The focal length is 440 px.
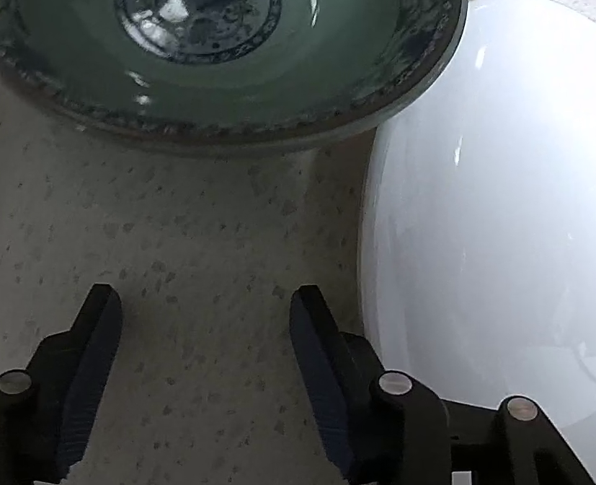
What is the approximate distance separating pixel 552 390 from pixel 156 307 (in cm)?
15.1

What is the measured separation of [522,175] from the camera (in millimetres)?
156

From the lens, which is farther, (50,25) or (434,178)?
(434,178)

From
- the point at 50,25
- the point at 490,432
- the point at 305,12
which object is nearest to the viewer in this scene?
the point at 490,432

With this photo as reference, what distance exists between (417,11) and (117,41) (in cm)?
9.2

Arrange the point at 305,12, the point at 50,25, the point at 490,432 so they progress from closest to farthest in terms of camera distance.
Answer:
1. the point at 490,432
2. the point at 50,25
3. the point at 305,12

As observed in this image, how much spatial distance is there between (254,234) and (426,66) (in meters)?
0.07

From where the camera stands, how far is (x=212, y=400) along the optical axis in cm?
12.3

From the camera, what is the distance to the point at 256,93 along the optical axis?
0.410 ft

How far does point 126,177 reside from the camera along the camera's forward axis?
126mm

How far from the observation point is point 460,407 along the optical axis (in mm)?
82

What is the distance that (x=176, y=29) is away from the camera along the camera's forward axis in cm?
12.6

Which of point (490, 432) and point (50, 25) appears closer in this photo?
point (490, 432)

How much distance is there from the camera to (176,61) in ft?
0.41

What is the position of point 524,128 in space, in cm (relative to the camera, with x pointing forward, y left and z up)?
(16.0, -9.4, 4.2)

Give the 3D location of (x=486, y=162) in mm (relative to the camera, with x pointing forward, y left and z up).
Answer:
(152, -71, 27)

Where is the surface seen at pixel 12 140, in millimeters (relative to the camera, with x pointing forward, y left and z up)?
(118, 90, 31)

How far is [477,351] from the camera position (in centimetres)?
14.1

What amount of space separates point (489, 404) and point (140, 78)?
0.517 ft

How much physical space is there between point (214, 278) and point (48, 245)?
51 mm

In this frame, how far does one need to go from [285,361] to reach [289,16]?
10.8 cm

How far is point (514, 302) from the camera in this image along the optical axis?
149 millimetres
